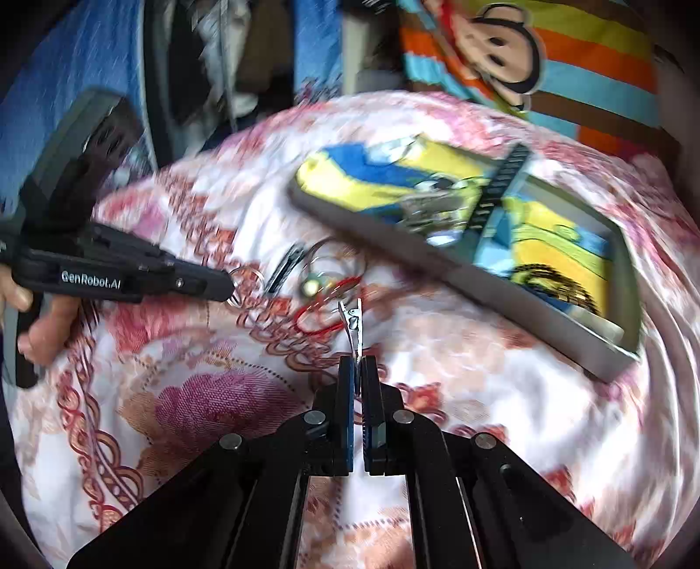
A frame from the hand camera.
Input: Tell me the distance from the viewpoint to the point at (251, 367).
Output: The depth is 0.151 m.
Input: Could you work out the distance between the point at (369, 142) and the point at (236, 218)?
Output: The distance is about 0.229 m.
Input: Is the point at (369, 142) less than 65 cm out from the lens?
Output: yes
